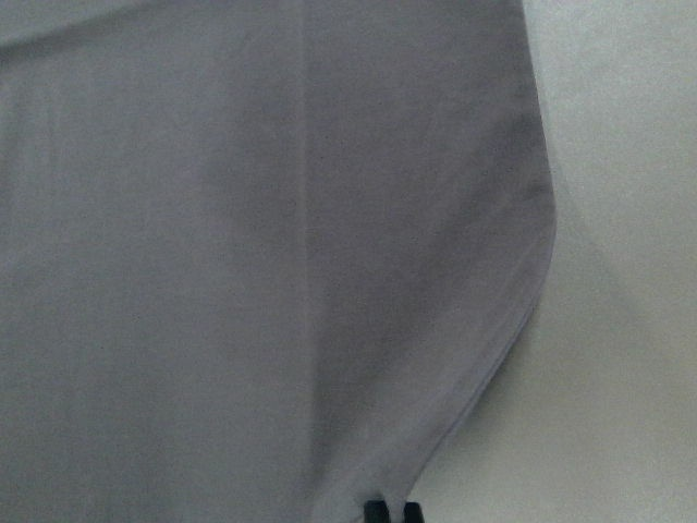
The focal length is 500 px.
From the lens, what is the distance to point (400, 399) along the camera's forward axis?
0.804ft

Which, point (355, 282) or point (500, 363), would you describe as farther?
point (355, 282)

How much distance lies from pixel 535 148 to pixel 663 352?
0.107m

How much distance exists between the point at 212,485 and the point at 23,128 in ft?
0.821

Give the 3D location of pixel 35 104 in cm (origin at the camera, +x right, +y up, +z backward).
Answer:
(-19.9, 9.9, -31.8)

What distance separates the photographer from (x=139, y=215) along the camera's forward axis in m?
0.292

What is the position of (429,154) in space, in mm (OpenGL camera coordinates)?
(40, 53, -251)

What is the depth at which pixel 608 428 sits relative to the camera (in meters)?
0.224

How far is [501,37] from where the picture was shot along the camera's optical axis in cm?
24.5

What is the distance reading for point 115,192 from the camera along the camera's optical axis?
11.71 inches

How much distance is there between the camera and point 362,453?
0.808 feet

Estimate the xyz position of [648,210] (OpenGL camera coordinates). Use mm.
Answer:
(133, 22, -225)

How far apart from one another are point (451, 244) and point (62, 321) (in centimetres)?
23.2

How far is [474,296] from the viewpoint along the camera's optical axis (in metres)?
0.241

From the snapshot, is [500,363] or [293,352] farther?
[293,352]

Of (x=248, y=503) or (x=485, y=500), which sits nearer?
(x=485, y=500)

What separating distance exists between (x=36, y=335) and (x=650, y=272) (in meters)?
0.336

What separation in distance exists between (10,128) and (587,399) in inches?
14.58

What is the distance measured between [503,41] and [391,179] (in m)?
0.085

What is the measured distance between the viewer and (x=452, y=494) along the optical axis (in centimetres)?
24.0

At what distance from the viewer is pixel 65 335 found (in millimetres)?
299
